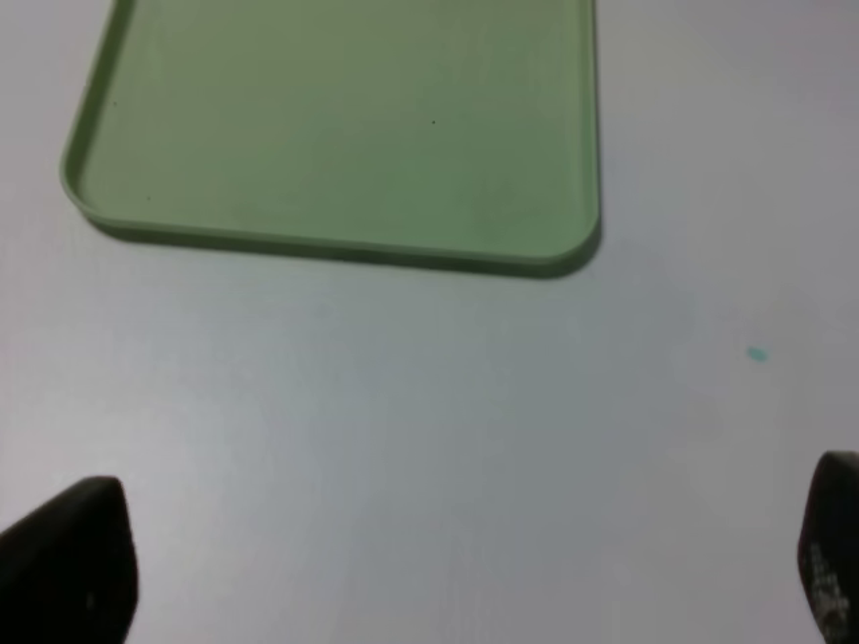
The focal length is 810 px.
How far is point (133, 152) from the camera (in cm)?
42.3
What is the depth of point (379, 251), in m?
0.404
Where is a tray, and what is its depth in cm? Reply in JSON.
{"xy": [350, 121], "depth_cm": 44.3}
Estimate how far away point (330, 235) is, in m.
0.409
